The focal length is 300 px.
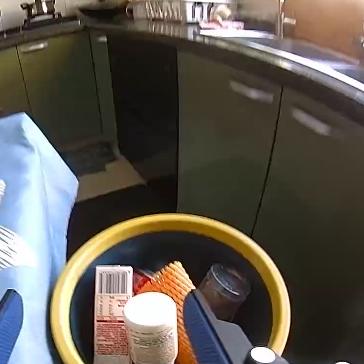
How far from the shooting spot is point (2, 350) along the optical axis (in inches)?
2.84

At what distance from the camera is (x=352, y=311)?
20.07 inches

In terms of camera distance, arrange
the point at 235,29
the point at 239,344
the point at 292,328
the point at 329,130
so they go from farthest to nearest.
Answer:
the point at 235,29
the point at 292,328
the point at 329,130
the point at 239,344

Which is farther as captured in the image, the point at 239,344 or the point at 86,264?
the point at 86,264

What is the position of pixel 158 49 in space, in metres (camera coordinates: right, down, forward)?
(-0.056, -0.436, 0.929)

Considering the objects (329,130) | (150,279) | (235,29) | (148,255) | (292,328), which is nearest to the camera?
(150,279)

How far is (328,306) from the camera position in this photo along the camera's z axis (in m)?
0.573

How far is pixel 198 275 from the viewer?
1.251 feet

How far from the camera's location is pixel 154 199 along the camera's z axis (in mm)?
1404

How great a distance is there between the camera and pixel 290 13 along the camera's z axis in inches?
37.79

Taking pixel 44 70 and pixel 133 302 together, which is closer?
pixel 133 302

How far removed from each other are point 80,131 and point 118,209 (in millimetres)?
662

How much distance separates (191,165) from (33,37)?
1.085m

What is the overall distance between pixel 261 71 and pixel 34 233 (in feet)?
1.762

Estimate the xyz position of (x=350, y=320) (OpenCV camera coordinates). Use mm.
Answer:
(377, 262, 516)

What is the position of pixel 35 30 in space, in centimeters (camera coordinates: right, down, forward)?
(-71.8, -84.9, 134.0)

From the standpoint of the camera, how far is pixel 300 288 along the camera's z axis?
65.4 cm

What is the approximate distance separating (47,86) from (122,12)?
2.036 ft

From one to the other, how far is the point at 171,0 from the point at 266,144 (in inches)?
33.95

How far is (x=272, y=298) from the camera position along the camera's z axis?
0.928 ft

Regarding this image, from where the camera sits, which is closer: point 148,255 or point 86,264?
point 86,264

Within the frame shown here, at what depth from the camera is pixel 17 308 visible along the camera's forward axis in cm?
9.2

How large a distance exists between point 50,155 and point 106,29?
102.2 cm
